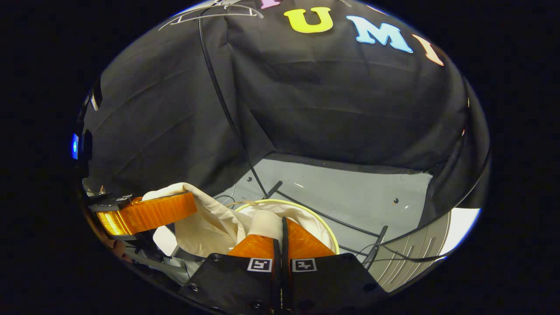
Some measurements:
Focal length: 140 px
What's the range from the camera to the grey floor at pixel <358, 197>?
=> 0.865 m.
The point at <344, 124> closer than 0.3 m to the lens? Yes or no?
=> No.
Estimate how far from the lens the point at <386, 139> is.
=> 0.778 m.
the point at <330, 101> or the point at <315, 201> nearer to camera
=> The point at <330, 101>.
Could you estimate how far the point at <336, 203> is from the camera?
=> 0.876 m.
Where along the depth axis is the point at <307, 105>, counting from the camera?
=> 0.834 m.
